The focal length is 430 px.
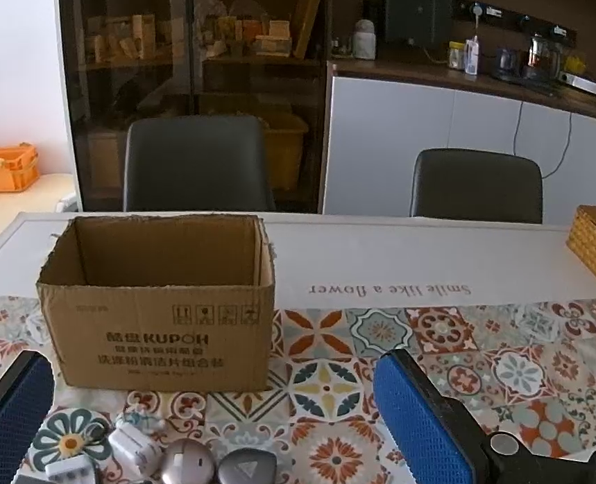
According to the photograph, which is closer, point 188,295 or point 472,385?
point 188,295

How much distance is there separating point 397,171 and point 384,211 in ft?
0.452

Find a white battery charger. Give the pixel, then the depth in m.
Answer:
(74,473), 0.324 m

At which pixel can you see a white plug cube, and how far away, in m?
(133,444), 0.335 m

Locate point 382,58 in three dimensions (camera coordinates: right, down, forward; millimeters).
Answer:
(323, -642, 1409)

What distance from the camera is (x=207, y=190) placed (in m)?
1.104

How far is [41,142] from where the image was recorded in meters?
1.557

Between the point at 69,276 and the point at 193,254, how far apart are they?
15.5 centimetres

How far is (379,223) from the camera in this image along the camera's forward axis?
0.865m

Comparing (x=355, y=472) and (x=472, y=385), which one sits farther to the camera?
(x=472, y=385)

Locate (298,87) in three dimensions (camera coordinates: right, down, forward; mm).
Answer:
(16, -524, 1398)

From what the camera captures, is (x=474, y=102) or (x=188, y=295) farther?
(x=474, y=102)

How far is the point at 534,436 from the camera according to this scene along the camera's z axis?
1.377 ft

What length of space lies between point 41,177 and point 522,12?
2202 mm

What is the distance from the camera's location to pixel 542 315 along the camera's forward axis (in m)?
0.627

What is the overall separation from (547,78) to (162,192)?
1474 mm

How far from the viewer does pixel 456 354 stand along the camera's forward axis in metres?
0.542

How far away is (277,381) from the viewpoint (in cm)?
48.4

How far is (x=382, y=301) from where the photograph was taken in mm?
636
